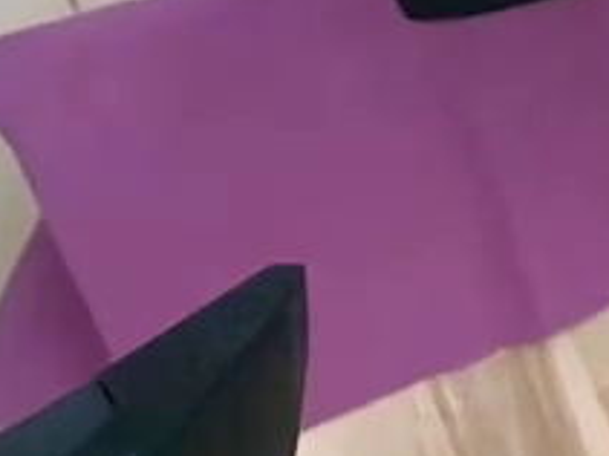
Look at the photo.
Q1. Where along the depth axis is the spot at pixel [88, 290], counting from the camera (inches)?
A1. Close to 11.3 inches.

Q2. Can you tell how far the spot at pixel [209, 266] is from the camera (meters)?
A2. That's 0.286 meters.

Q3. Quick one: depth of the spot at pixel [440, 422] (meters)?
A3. It's 0.265 meters away.

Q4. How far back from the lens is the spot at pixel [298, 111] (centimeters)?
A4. I'd say 29.5 centimeters.

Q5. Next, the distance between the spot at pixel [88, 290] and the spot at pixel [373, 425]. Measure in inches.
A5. It's about 3.7 inches.

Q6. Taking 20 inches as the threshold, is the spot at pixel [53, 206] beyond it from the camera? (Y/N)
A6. N.

